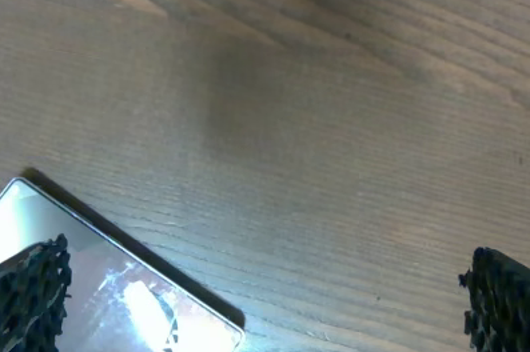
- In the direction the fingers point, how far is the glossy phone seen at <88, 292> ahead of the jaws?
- 0.11 metres.
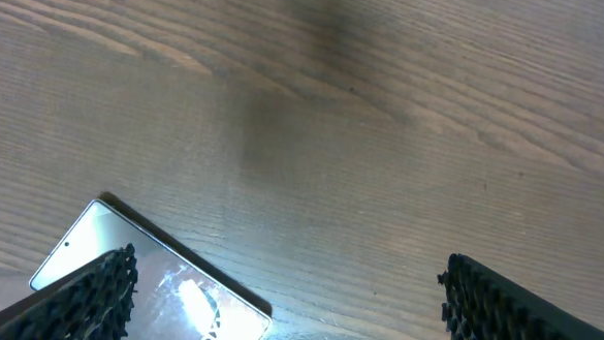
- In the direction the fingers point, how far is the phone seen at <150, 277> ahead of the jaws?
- 0.11 metres.
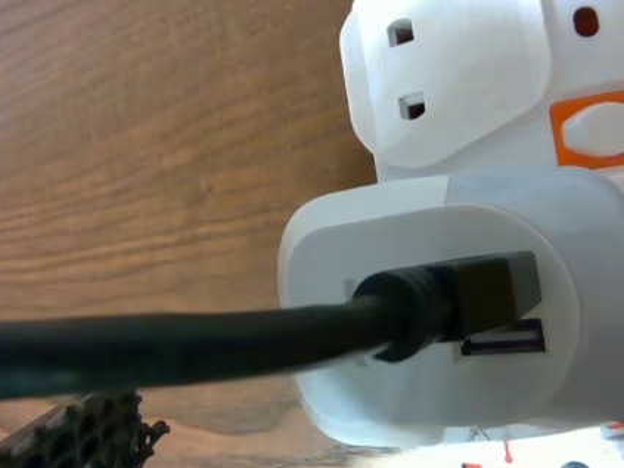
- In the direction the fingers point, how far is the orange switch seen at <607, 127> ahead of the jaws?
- 0.03 metres.
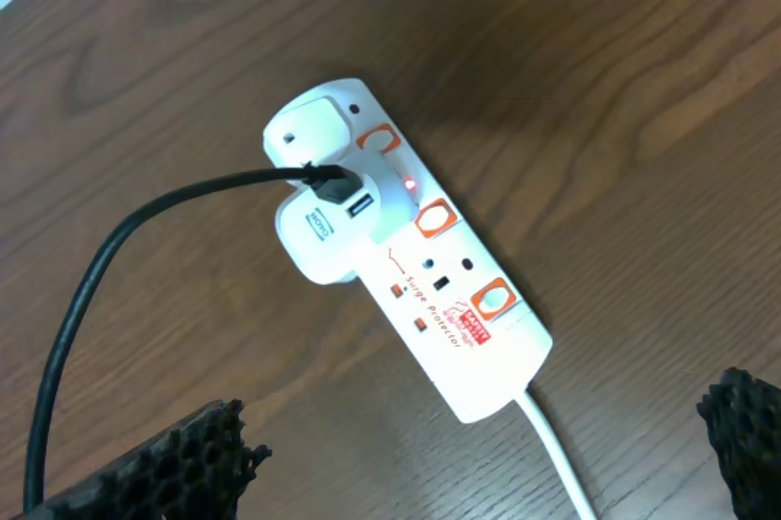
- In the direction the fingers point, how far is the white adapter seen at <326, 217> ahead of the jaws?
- 0.14 metres.
